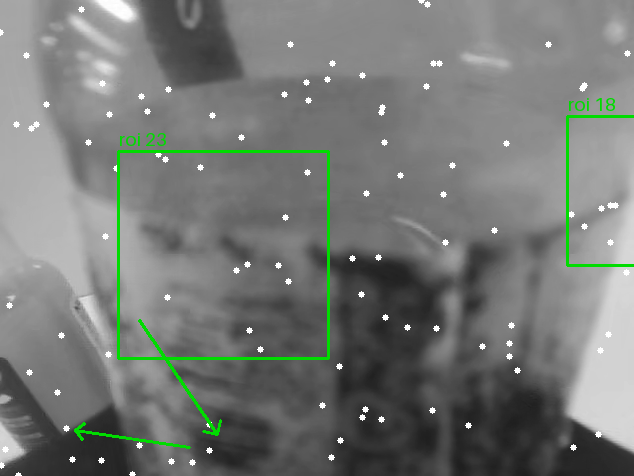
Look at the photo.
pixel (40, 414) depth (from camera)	24.4cm
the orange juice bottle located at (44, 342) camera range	24.8cm
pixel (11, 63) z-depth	37.1cm
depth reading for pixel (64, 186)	42.0cm
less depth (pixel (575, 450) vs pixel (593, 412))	pixel (575, 450)
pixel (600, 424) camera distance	24.2cm
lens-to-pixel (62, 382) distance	25.5cm
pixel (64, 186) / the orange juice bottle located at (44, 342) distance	21.0cm
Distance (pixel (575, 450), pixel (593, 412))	21.2cm
